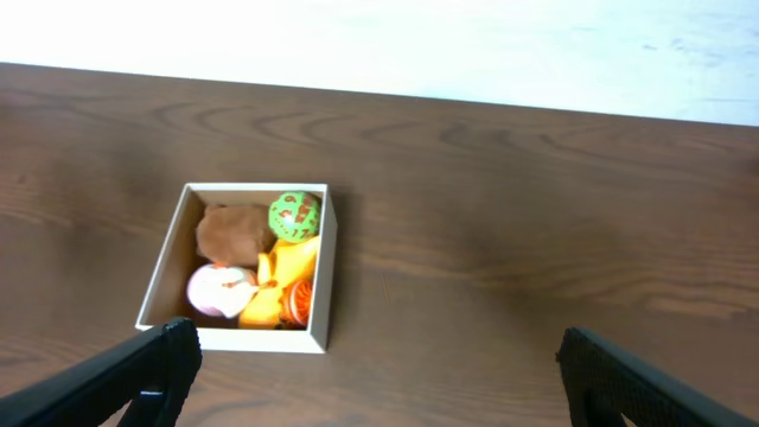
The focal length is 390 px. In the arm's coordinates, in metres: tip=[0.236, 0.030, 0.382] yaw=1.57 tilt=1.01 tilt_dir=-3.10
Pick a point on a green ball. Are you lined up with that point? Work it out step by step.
Green ball: pixel (293, 211)
Where the gripper would land if lowered vertically: below the image
Gap right in the image ≈ -0.120 m
Gap up in the image ≈ 0.230 m
Image right, in the arm's axes = (cos(yaw), sin(yaw)) = (cos(1.57), sin(1.57)) = (0.001, 1.000)
Image up, in the arm's axes = (-sin(yaw), cos(yaw)) = (-1.000, 0.001)
Move = gap right × image right + gap up × image up = -0.120 × (0.001, 1.000) + 0.230 × (-1.000, 0.001) = (-0.230, -0.120) m
Goal = tip + move = (0.236, 0.030) + (-0.230, -0.120) = (0.006, -0.090) m
Length of the move = √((-0.230)² + (-0.120)²) = 0.259 m
Lined up (within 0.02 m)? 0.259 ≥ 0.02, so no
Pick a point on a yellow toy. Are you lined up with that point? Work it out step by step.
Yellow toy: pixel (288, 262)
Where the gripper would land if lowered vertically: below the image
Gap right in the image ≈ -0.130 m
Gap up in the image ≈ 0.184 m
Image right, in the arm's axes = (cos(yaw), sin(yaw)) = (cos(1.57), sin(1.57)) = (0.001, 1.000)
Image up, in the arm's axes = (-sin(yaw), cos(yaw)) = (-1.000, 0.001)
Move = gap right × image right + gap up × image up = -0.130 × (0.001, 1.000) + 0.184 × (-1.000, 0.001) = (-0.184, -0.130) m
Goal = tip + move = (0.236, 0.030) + (-0.184, -0.130) = (0.052, -0.100) m
Length of the move = √((-0.184)² + (-0.130)²) = 0.225 m
Lined up (within 0.02 m)? 0.225 ≥ 0.02, so no
